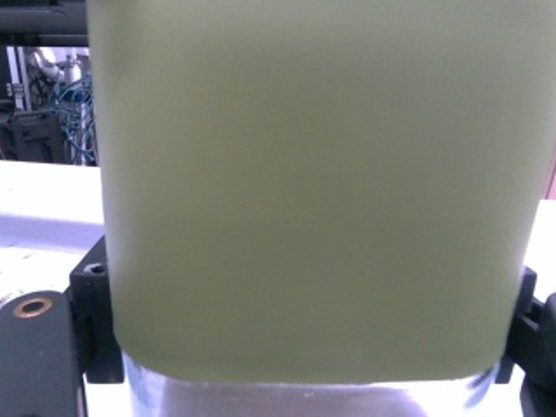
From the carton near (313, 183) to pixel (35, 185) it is 415 millimetres.
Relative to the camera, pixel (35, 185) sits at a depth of 375 millimetres.
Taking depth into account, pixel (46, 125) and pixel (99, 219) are 1876 millimetres apart.
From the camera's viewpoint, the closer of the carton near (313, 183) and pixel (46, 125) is the carton near (313, 183).
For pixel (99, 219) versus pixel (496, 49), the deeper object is pixel (99, 219).
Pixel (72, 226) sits 279 millimetres from the camera.
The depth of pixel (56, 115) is 1885 millimetres.
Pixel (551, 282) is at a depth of 236 millimetres.
